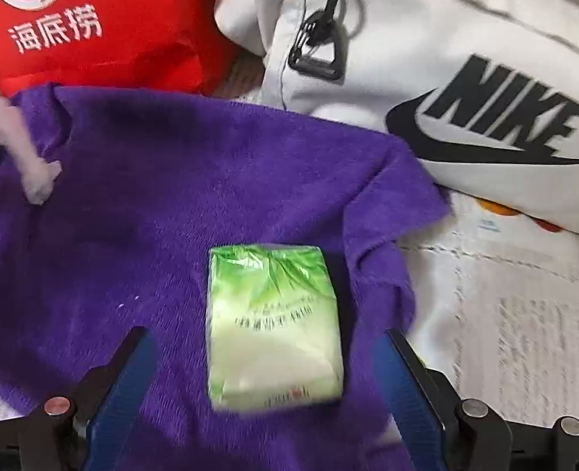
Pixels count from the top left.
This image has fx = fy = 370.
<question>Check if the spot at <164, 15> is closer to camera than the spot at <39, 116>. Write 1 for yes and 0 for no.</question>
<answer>1</answer>
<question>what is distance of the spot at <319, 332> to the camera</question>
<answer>14.9 cm.</answer>
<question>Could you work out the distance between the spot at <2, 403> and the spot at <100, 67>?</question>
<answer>24.6 cm.</answer>
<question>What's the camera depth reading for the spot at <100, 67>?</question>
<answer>23.2 cm.</answer>
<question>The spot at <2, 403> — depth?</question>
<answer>14.8 cm.</answer>
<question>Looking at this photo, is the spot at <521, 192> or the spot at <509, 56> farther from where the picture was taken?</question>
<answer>The spot at <521, 192>.</answer>
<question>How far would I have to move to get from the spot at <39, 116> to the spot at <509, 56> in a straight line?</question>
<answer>33.5 cm.</answer>
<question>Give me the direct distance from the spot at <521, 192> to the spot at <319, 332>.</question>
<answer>15.7 cm.</answer>
